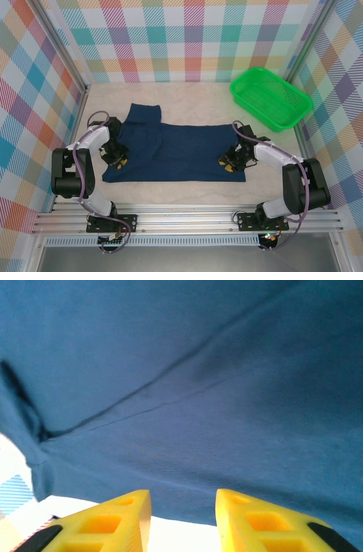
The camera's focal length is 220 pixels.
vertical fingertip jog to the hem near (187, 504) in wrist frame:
down: 89 millimeters
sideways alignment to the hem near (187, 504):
right: 6 millimeters
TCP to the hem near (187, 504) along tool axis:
80 millimeters
